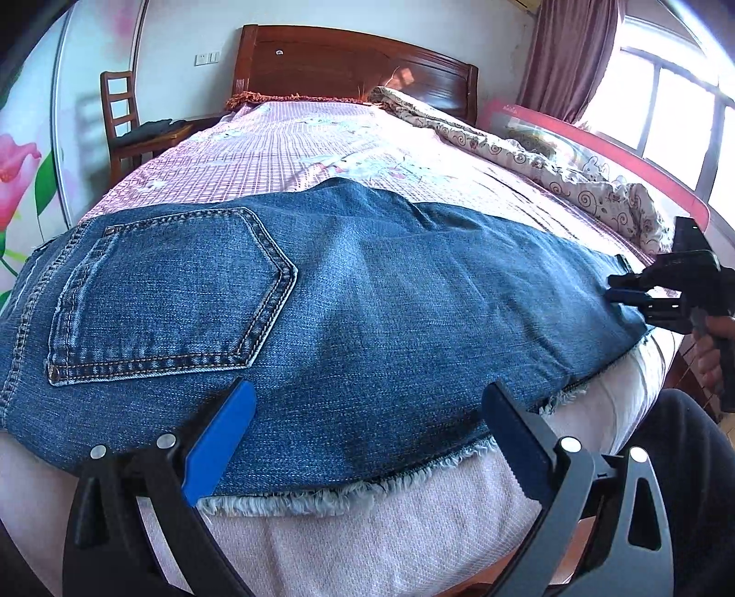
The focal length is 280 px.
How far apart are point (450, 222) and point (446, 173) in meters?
0.289

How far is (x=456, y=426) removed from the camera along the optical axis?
10.7cm

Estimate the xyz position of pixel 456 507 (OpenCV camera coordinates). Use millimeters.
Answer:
(37, 82, 91)

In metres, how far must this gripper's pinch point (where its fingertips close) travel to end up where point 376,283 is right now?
0.061

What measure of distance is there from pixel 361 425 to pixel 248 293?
0.082m

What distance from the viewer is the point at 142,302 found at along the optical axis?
0.103 meters

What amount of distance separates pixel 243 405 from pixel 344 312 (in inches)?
2.80

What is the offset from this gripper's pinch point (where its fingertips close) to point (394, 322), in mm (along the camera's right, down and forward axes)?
(15, -27, 17)

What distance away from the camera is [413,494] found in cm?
9.2

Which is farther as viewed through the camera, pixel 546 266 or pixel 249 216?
pixel 546 266

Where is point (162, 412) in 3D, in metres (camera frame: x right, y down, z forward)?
(-0.078, 0.040, 0.082)

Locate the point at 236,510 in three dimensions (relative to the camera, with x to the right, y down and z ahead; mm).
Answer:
(-45, 70, 71)

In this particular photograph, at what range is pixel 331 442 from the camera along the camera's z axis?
95 mm

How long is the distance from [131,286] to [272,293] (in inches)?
3.04

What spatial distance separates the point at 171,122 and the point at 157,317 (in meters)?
1.438

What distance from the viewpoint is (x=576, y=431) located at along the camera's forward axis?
0.124m

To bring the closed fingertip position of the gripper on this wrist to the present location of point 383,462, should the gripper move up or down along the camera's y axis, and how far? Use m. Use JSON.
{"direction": "down", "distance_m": 0.023}

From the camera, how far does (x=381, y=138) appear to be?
2.231 feet

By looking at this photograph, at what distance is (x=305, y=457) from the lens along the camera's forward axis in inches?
3.47

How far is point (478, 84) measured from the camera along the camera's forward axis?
5.335 feet

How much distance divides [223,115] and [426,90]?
1388 mm

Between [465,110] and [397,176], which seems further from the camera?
[465,110]

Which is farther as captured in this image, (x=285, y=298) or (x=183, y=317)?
(x=285, y=298)

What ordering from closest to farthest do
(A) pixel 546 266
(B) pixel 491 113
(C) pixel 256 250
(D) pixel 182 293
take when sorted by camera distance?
1. (D) pixel 182 293
2. (C) pixel 256 250
3. (A) pixel 546 266
4. (B) pixel 491 113

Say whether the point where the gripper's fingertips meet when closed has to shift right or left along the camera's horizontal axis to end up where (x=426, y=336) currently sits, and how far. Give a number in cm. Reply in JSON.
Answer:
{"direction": "right", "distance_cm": 3.2}

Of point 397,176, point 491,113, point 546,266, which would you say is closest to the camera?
point 546,266

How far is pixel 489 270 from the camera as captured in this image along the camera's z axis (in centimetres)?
20.2
